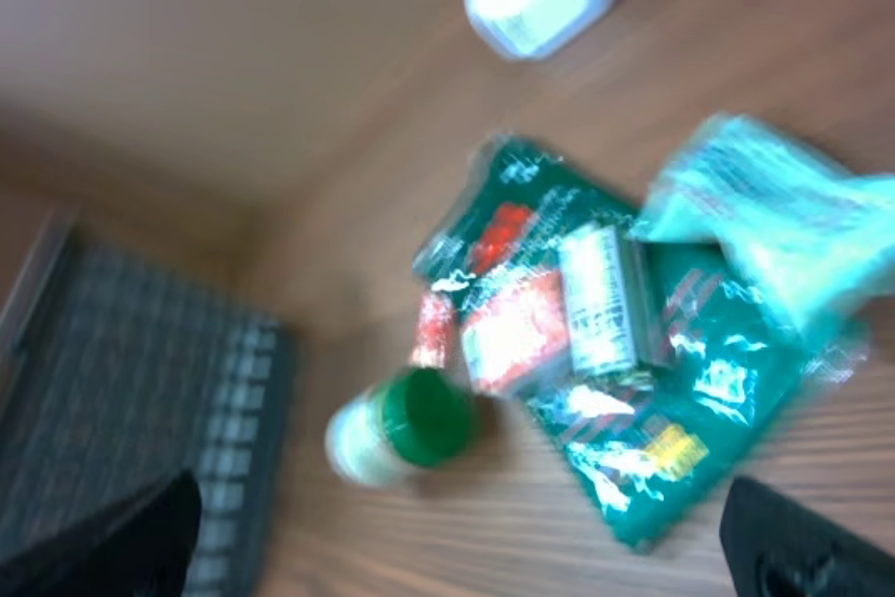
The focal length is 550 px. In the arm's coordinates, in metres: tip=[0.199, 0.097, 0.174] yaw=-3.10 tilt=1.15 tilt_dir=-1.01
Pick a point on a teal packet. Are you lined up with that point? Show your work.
Teal packet: at (651, 436)
Spot straight below the gripper: (831, 547)
Offset right in the picture ~ -0.060 m
Offset up in the picture ~ 0.051 m
Picture right, in the arm's axes = (cos(yaw), sin(yaw)) = (cos(-3.10), sin(-3.10)) = (-0.999, -0.042)
Picture up, in the arm's axes = (-sin(yaw), cos(yaw)) = (0.042, -0.999)
Move = offset right * picture right + offset up * picture up = -0.060 * (-0.999, -0.042) + 0.051 * (0.042, -0.999) = (0.062, -0.048) m
Target = tip + move = (0.199, 0.097) + (0.062, -0.048) = (0.261, 0.049) m
Distance to move = sqrt(0.062**2 + (-0.048)**2) = 0.078 m
Lined up (within 0.02 m)? 0.078 >= 0.02, so no
